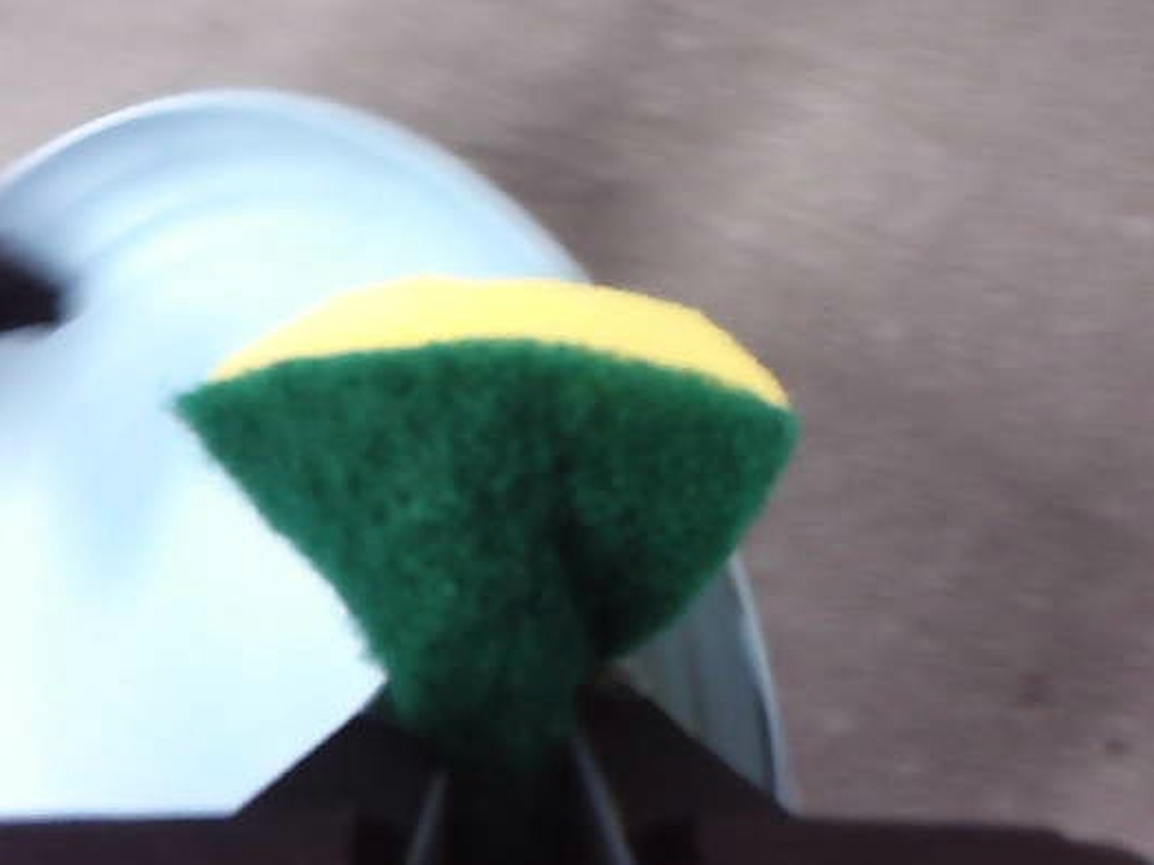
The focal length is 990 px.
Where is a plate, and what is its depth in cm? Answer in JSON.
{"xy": [95, 573], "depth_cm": 21.9}
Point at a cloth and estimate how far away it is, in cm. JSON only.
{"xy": [501, 507], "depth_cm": 8.9}
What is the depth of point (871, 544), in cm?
31.6
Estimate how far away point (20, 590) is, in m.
0.219
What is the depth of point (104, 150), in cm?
18.1
